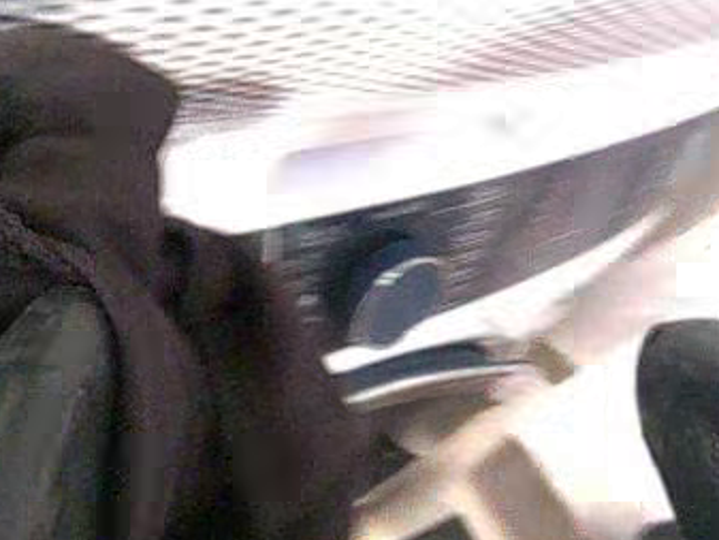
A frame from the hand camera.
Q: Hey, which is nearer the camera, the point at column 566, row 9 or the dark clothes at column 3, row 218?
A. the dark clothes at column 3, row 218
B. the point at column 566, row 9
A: A.
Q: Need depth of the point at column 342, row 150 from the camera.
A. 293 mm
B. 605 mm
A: A.
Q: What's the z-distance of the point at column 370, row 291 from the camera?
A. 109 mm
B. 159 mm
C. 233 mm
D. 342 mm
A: D.
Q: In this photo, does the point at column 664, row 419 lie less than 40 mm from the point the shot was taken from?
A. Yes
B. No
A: B.
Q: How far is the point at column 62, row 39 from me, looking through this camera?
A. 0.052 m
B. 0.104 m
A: B.
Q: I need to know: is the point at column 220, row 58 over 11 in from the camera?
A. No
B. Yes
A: A.
